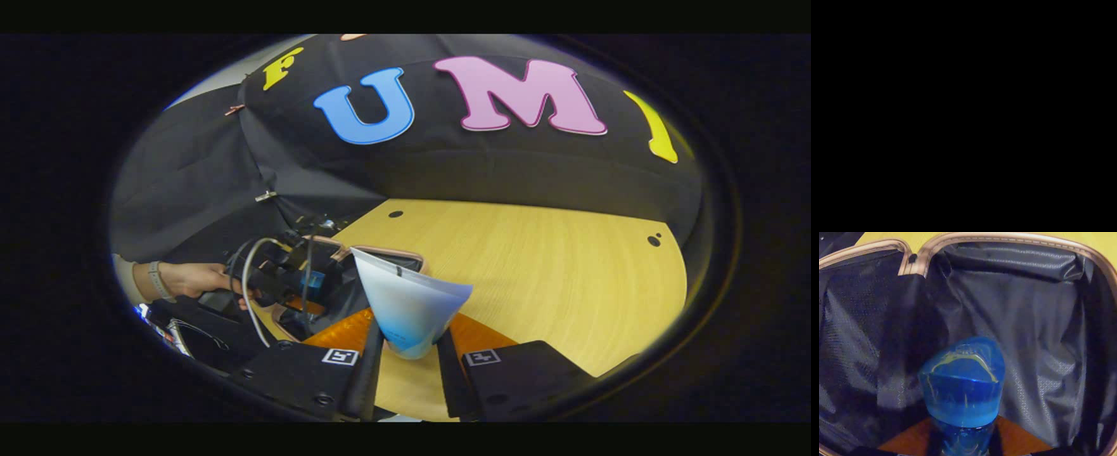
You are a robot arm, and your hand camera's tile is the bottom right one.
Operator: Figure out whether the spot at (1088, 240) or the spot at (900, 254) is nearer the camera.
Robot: The spot at (900, 254).
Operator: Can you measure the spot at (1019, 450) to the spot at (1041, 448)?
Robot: 13 millimeters.
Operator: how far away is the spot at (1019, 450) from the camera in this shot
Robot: 74 millimeters.
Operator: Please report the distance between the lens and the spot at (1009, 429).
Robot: 103 millimeters.
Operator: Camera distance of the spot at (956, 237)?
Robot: 149 millimeters.
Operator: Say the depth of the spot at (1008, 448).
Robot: 78 millimeters.
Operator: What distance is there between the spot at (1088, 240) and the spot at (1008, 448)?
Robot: 460 millimeters.
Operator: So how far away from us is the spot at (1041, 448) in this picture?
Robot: 72 millimeters.
